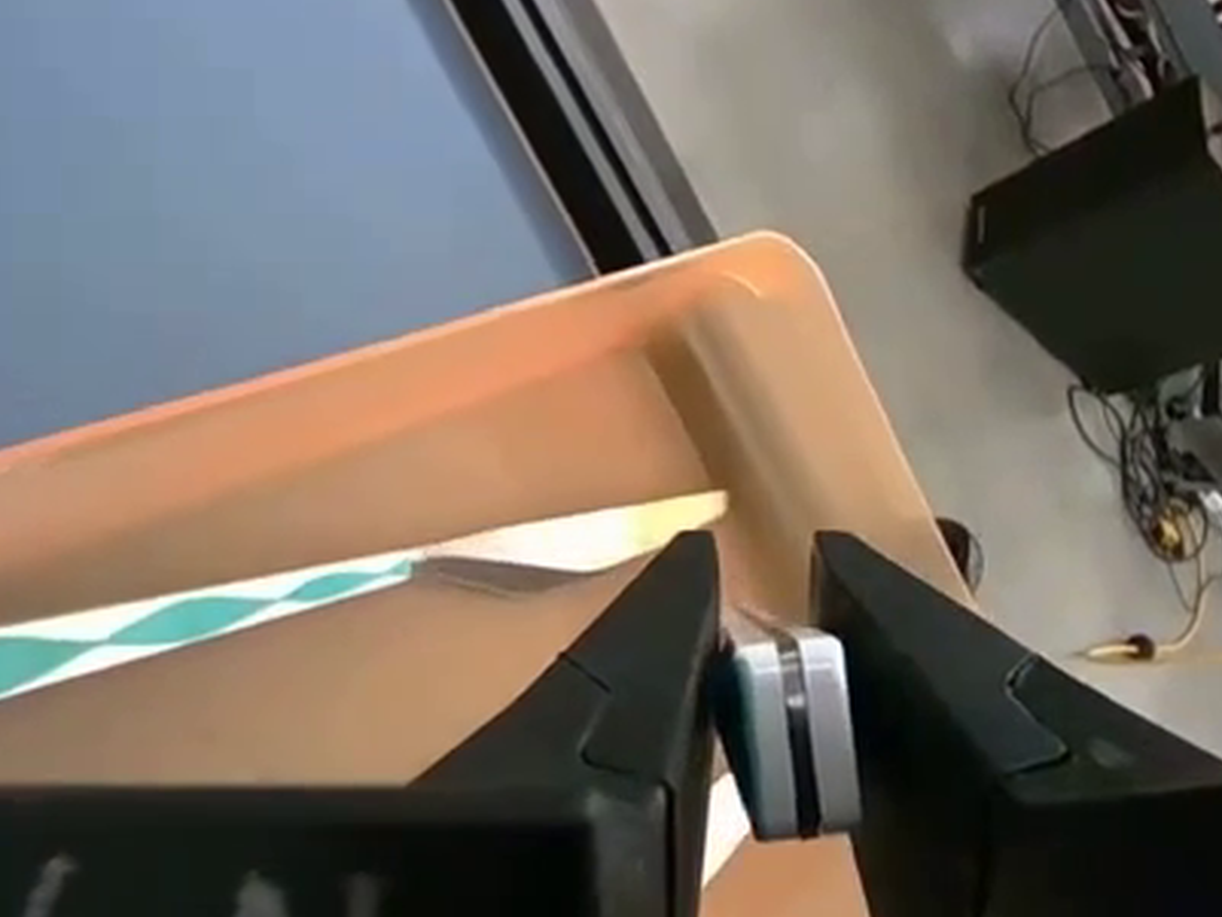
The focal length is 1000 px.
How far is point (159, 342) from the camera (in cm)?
22.3
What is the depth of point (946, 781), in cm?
7.0
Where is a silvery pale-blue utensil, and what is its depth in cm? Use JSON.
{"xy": [781, 735], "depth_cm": 7.9}
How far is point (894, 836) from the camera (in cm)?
8.1
